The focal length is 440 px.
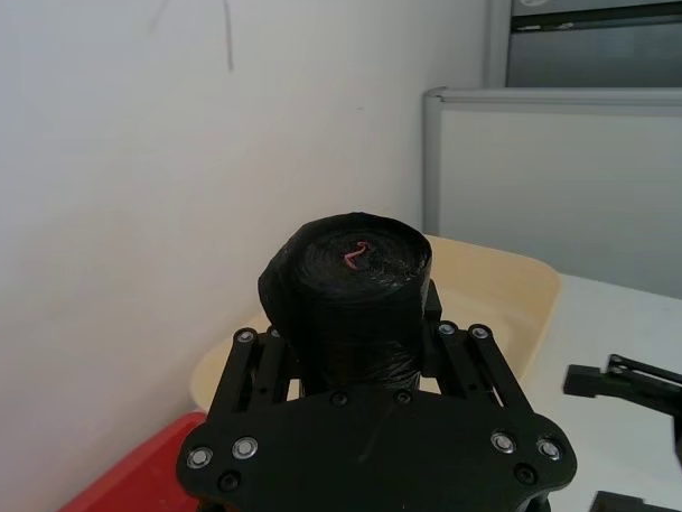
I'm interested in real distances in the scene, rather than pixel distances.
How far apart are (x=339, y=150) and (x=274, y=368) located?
0.449 m

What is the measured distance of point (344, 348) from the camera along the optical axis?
0.141 m

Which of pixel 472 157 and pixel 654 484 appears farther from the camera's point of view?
pixel 472 157

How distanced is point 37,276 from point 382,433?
1.017 ft

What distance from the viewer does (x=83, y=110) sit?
0.314 meters

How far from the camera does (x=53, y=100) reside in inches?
11.63

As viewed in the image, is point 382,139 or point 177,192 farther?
point 382,139

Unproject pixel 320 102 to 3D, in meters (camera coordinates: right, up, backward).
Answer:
(-0.023, 0.176, -0.506)

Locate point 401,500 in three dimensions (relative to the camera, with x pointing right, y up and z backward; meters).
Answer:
(0.013, -0.053, -0.094)

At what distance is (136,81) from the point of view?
1.104ft

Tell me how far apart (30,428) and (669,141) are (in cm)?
72.7

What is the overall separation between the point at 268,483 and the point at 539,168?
0.645m

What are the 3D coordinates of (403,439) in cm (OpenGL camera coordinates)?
(1.5, -4.5, -10.6)

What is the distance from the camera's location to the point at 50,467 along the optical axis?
345mm

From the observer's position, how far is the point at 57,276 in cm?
32.8

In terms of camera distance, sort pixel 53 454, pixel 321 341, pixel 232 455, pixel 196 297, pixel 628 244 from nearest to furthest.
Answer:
pixel 232 455
pixel 321 341
pixel 53 454
pixel 196 297
pixel 628 244

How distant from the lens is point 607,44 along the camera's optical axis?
2.160 ft

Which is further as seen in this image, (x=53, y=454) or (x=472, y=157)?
(x=472, y=157)

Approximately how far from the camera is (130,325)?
0.388m

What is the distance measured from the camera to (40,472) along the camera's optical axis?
339mm

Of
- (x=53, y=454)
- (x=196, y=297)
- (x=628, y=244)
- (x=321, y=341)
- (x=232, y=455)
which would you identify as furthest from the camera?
(x=628, y=244)

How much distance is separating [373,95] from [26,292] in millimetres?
447

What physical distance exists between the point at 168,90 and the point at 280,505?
0.351 meters
